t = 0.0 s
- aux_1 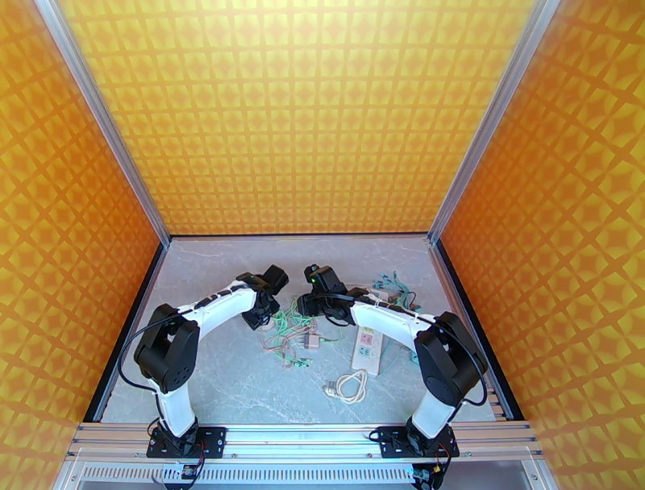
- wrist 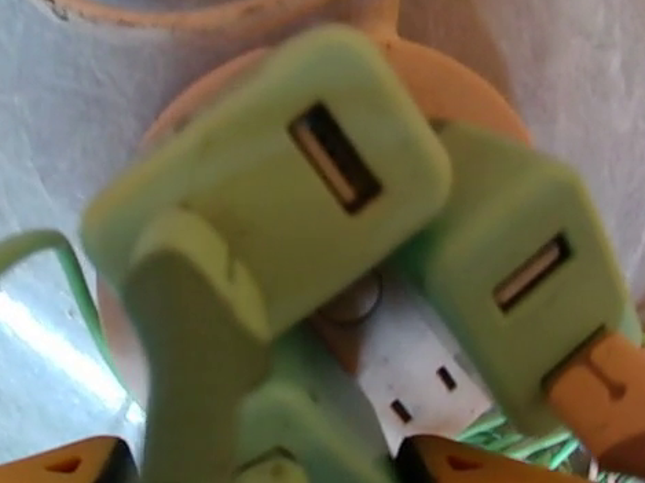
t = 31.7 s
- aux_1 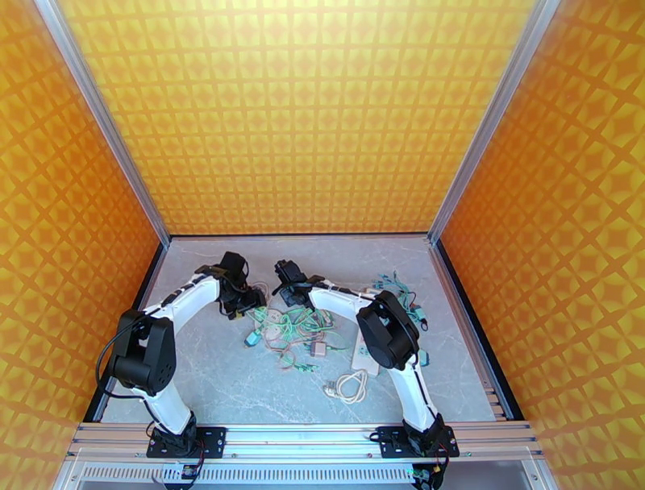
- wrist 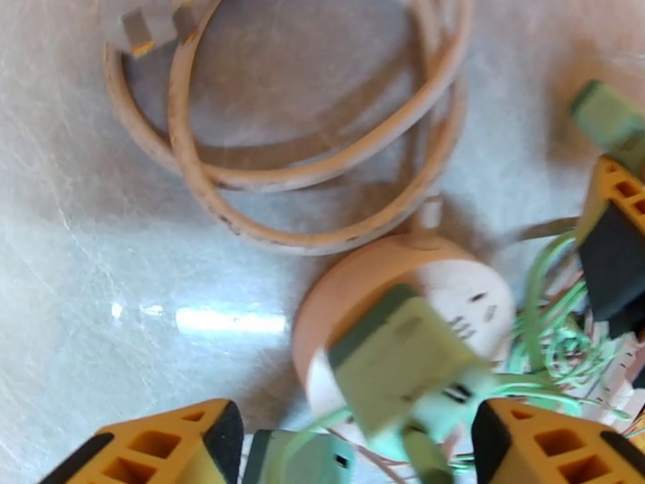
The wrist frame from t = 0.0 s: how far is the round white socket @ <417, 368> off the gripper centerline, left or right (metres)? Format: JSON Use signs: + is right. {"right_m": 0.033}
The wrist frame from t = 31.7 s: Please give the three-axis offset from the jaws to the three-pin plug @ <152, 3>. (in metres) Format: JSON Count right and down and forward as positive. {"right_m": -0.058, "down_m": -0.103, "forward_m": 0.043}
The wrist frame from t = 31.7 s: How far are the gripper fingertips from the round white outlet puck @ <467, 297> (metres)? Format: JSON {"result_m": 0.074}
